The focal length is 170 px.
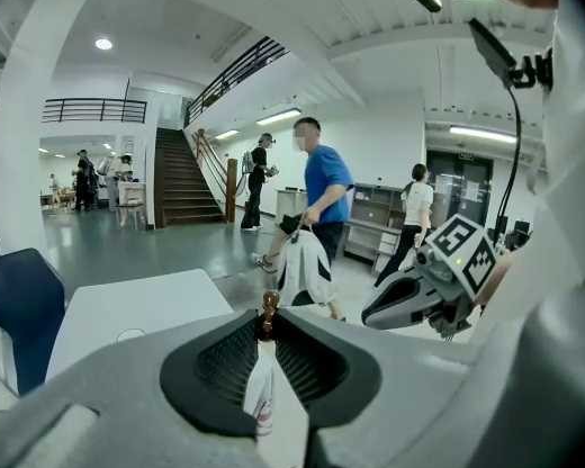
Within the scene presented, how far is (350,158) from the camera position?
2921 millimetres

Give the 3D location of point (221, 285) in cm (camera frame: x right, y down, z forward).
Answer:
(-64.8, 47.9, 144.8)

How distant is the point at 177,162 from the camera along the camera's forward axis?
141.92 inches

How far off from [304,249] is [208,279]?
532 millimetres

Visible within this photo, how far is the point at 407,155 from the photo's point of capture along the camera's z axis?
2.328 meters

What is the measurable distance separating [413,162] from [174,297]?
3237 millimetres

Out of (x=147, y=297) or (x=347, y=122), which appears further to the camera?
(x=347, y=122)

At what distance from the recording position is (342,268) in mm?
2684

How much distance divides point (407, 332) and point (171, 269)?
246.5 centimetres

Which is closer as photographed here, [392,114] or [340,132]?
[392,114]

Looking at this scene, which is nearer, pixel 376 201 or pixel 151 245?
pixel 151 245

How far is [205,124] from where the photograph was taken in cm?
387.0

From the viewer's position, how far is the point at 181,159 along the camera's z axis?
3796 mm

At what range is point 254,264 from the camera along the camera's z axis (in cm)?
182.4

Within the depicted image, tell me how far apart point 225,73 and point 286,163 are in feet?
9.760

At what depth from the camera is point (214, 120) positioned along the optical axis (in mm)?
3662

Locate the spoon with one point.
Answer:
[269, 304]

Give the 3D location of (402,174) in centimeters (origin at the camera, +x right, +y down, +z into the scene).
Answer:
(176.1, -91.6, 243.2)
